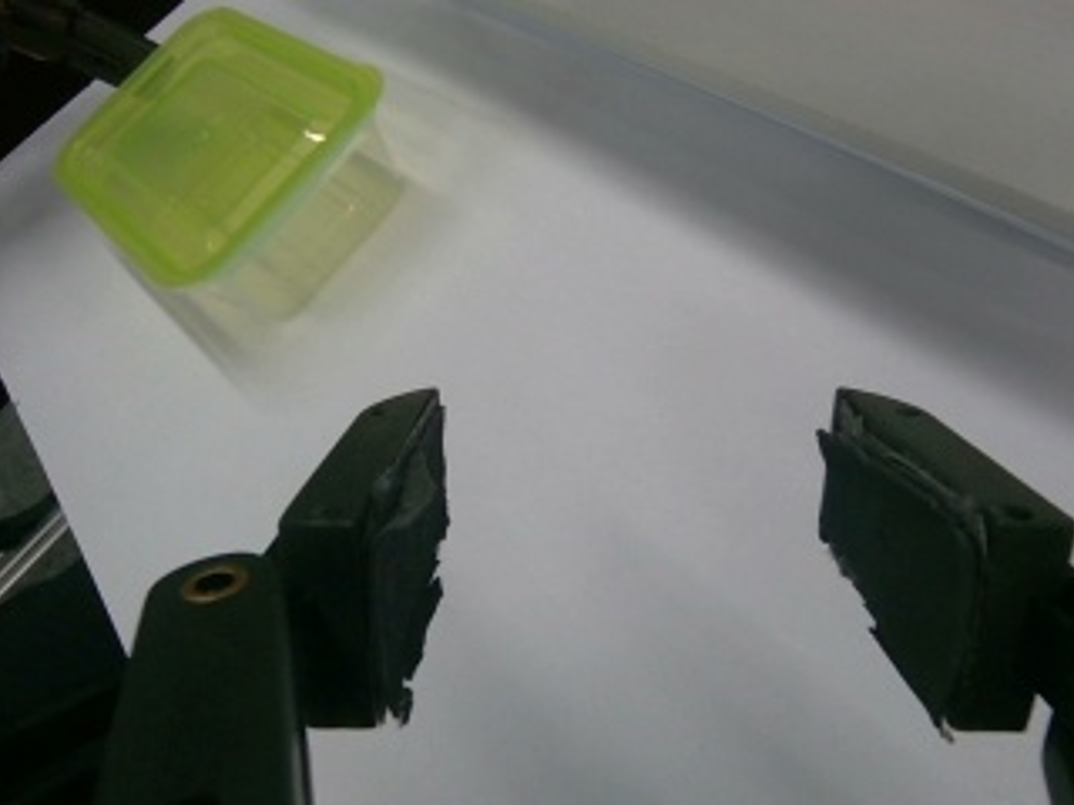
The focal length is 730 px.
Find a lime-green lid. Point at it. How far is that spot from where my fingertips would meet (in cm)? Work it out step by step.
Where the fingertips would meet: at (630, 444), depth: about 11.2 cm
Lime-green lid: at (229, 122), depth: about 29.9 cm
Ahead = object depth - fingertip depth = 29.9 - 11.2 = 18.7 cm
Right of the fingertips: about -15.0 cm
Down from the fingertips: about -12.2 cm
Total distance = sqrt(ahead^2 + right^2 + down^2) = sqrt(18.7^2 + (-15.0)^2 + (-12.2)^2) = 26.9 cm
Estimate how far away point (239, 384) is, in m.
0.296
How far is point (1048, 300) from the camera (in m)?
0.203
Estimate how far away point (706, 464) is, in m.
0.217
